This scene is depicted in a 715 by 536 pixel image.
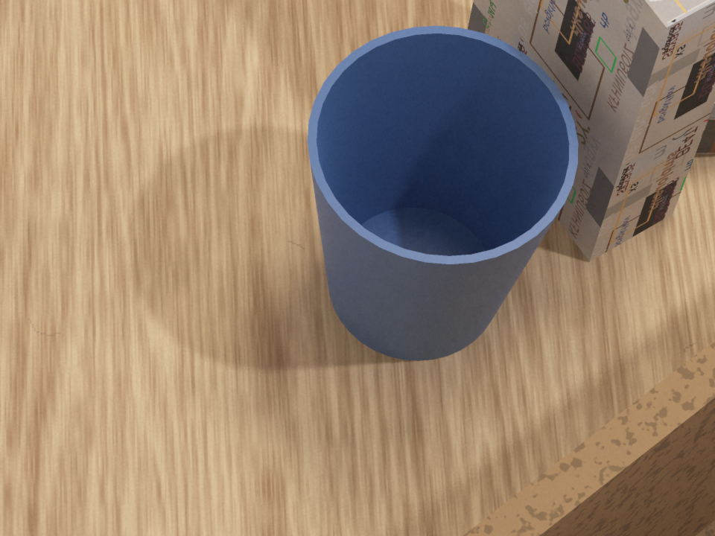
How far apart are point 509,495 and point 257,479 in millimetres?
88

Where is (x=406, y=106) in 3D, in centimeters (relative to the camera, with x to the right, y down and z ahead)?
(1.7, -5.6, 98.2)

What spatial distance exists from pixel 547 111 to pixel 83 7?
0.21 metres

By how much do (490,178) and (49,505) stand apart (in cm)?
19.3

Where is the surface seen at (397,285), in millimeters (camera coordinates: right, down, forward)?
(13, 6, 939)

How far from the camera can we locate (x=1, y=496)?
38.47 inches

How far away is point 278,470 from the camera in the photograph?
3.245 feet

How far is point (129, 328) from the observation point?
1.01 metres

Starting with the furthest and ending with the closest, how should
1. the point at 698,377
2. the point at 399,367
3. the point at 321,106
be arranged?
the point at 399,367 → the point at 321,106 → the point at 698,377

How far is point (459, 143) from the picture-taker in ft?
3.28

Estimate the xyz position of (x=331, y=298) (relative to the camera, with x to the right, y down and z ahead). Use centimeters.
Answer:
(-0.9, 1.1, 101.8)

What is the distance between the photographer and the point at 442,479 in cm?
99.2

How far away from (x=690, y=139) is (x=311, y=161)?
0.478 feet

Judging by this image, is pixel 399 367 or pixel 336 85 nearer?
pixel 336 85

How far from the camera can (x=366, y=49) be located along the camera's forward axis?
3.104 feet

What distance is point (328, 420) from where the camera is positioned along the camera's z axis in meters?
1.00

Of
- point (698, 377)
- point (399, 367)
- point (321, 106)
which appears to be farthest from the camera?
point (399, 367)

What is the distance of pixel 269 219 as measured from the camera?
1.03 meters

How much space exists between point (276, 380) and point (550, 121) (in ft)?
0.46

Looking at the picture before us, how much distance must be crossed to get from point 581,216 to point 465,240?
4.4 centimetres

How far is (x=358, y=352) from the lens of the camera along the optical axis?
3.319 feet

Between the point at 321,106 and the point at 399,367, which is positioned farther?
the point at 399,367

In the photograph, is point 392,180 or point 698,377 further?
point 392,180
